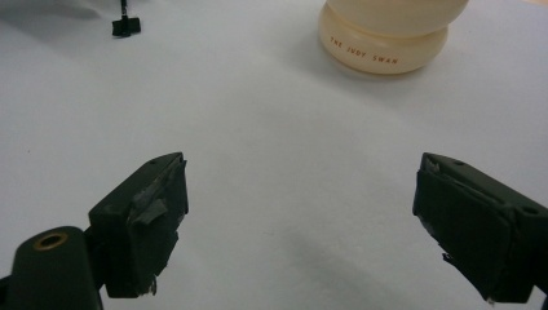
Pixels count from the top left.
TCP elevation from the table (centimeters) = 5.5
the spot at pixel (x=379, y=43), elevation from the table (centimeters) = 3.1
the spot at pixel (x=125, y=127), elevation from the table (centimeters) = 0.0
